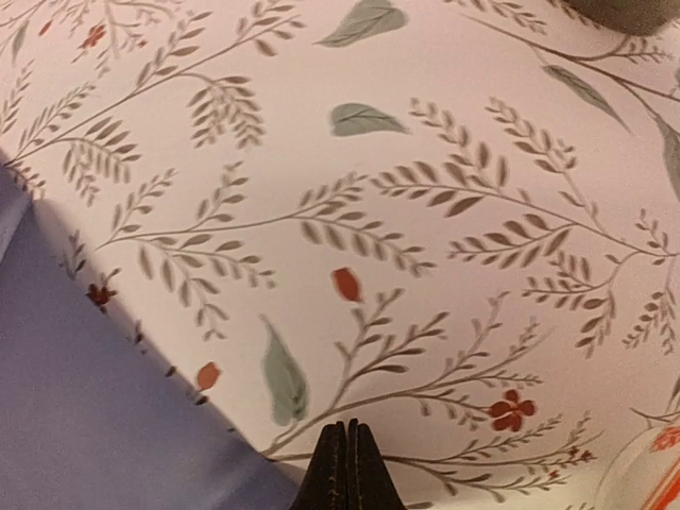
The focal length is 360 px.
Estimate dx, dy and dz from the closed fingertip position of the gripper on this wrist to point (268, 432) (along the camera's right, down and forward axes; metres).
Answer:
(-0.023, 0.000, 0.003)

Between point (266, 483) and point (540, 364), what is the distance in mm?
91

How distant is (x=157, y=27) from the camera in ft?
0.36

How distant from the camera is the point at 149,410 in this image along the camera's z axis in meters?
0.10

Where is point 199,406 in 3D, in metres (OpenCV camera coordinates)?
(-0.043, 0.046, 0.097)

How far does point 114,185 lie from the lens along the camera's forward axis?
0.10 metres

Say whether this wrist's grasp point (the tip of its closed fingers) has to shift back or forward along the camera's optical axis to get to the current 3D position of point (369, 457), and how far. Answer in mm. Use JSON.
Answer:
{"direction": "back", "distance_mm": 20}

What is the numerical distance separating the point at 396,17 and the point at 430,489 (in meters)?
0.15

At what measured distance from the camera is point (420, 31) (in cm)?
10.3

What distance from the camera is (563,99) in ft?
0.33

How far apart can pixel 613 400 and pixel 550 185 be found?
75 mm

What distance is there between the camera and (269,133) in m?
0.10

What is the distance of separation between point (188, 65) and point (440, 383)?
13.0 centimetres

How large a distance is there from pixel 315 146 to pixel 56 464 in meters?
0.16

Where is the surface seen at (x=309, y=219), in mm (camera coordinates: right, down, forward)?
(-9, -9, 100)

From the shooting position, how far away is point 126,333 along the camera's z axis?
0.10 metres

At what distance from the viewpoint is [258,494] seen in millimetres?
94

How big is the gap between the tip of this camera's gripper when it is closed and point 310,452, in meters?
0.01

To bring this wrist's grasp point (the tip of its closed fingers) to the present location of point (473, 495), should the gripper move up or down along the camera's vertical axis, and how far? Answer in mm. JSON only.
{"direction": "down", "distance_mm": 24}

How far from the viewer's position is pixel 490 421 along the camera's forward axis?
3.67 inches

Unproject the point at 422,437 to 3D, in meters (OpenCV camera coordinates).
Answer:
(0.023, 0.053, 0.094)

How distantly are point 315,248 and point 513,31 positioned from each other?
0.339ft
